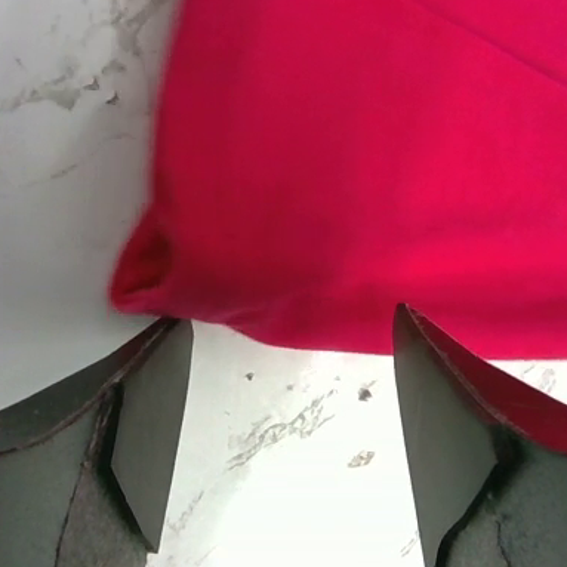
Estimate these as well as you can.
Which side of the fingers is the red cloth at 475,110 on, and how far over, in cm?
Right by 5.7 centimeters.
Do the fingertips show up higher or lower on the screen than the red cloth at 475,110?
Lower.
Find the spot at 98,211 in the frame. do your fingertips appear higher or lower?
Lower.
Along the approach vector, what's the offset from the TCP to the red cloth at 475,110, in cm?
6.5 centimeters.
